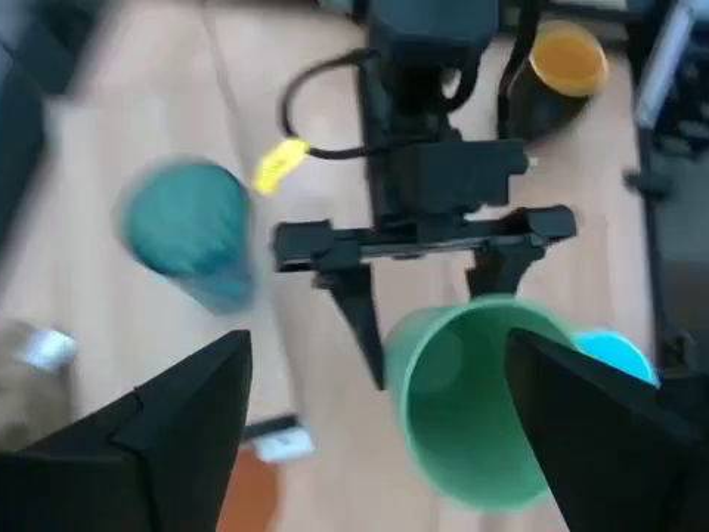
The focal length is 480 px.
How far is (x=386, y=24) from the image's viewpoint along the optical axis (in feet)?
0.712

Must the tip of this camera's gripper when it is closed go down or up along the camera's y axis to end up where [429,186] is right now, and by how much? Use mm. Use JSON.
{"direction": "up", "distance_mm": 58}

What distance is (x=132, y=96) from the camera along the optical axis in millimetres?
544

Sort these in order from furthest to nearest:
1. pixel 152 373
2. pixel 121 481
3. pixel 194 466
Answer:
pixel 152 373 > pixel 194 466 > pixel 121 481

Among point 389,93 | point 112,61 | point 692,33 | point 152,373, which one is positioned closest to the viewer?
point 389,93

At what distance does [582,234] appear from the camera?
57.6 cm

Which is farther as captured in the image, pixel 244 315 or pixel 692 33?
pixel 692 33

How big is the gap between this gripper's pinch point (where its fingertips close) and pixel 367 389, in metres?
0.398

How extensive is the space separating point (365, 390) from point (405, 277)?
0.438 feet

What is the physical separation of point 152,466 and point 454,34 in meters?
0.216

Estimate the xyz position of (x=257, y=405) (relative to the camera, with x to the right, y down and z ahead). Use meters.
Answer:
(-0.090, 0.129, 0.436)

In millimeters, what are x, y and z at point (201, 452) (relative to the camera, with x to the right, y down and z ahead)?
(-25, 30, 76)

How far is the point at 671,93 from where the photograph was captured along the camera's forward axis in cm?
73.3

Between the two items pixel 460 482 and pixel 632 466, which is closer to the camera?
pixel 632 466

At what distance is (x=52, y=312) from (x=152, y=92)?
0.273 m

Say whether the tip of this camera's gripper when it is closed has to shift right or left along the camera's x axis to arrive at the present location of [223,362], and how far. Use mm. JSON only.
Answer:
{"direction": "left", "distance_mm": 30}

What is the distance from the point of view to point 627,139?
2.074 feet

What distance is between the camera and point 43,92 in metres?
0.589

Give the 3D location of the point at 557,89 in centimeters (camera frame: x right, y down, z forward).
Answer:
(21.4, -18.7, 51.3)

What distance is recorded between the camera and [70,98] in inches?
22.83

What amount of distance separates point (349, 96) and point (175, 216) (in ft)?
1.176

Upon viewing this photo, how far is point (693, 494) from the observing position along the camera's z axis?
59 mm

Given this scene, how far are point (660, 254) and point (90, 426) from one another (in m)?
0.648

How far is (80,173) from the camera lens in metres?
0.505

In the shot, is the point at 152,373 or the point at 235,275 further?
the point at 152,373

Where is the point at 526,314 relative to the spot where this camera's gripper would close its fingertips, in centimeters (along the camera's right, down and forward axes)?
(7.2, 0.2, 11.1)

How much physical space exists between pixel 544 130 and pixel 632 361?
270 mm
